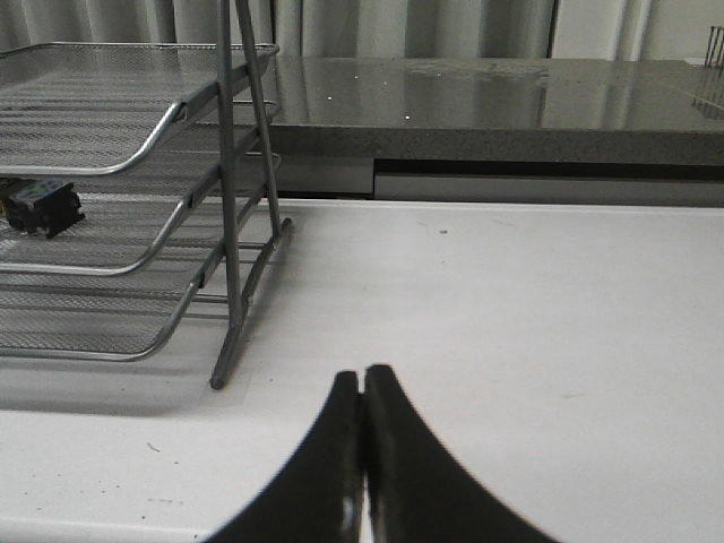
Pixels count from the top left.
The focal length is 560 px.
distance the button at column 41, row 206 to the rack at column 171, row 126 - 11.5 centimeters
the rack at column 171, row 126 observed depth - 32.5 centimeters
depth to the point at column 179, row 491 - 31.2 centimeters
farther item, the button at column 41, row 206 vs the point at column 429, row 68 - The point at column 429, row 68
